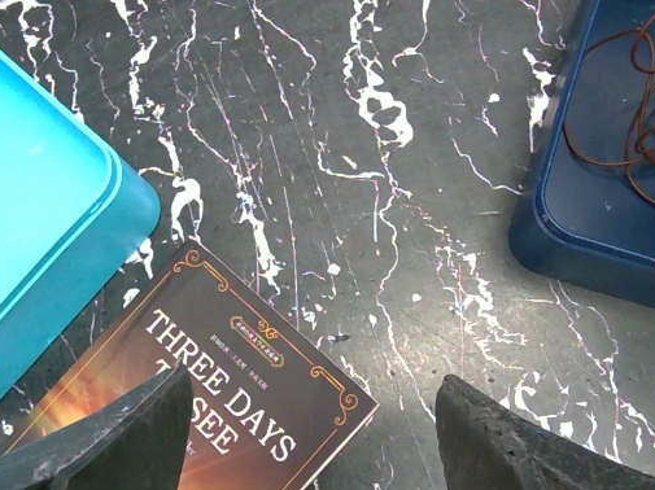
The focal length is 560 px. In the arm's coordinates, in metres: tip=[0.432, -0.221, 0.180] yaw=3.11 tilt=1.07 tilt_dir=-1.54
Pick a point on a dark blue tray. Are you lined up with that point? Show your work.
Dark blue tray: pixel (650, 240)
Going straight down, the gripper lands at: (343, 402)
Gap right in the picture ≈ 0.164 m
Gap up in the picture ≈ 0.085 m
Picture right, in the arm's axes = (cos(yaw), sin(yaw)) = (cos(3.11), sin(3.11)) = (-1.000, 0.032)
Picture up, in the arm's axes = (-sin(yaw), cos(yaw)) = (-0.032, -1.000)
Move = gap right × picture right + gap up × picture up = 0.164 × (-1.000, 0.032) + 0.085 × (-0.032, -1.000) = (-0.167, -0.080) m
Target = tip + move = (0.432, -0.221) + (-0.167, -0.080) = (0.265, -0.301) m
Length of the move = √((-0.167)² + (-0.080)²) = 0.185 m
Lined up (within 0.02 m)? 0.185 ≥ 0.02, so no
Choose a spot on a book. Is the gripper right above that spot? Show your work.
Book: pixel (284, 408)
Going straight down, the gripper lands at: (343, 402)
Gap right in the picture ≈ -0.031 m
Gap up in the picture ≈ -0.003 m
Picture right, in the arm's axes = (cos(yaw), sin(yaw)) = (cos(3.11), sin(3.11)) = (-1.000, 0.032)
Picture up, in the arm's axes = (-sin(yaw), cos(yaw)) = (-0.032, -1.000)
Move = gap right × picture right + gap up × picture up = -0.031 × (-1.000, 0.032) + (-0.003) × (-0.032, -1.000) = (0.031, 0.002) m
Target = tip + move = (0.432, -0.221) + (0.031, 0.002) = (0.463, -0.219) m
Length of the move = √(0.031² + 0.002²) = 0.031 m
Lined up (within 0.02 m)? 0.031 ≥ 0.02, so no
